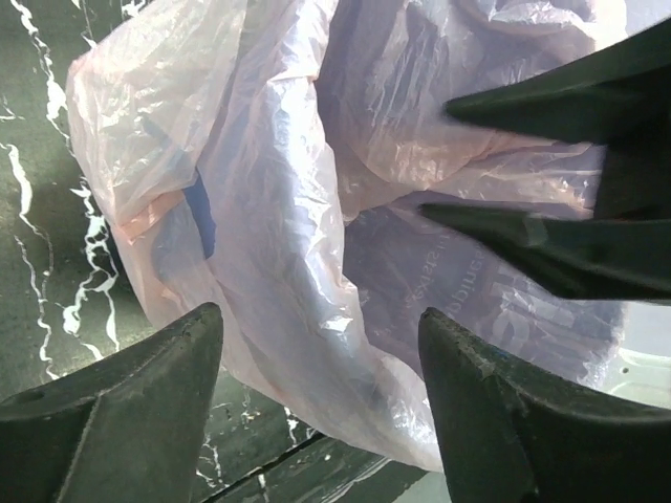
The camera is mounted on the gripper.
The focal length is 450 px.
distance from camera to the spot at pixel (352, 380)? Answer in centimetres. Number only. 13.7
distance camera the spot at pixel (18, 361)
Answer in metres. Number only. 0.307
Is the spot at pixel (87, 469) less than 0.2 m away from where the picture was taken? Yes.
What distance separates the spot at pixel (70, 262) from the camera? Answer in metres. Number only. 0.329
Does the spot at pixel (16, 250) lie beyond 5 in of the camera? Yes.
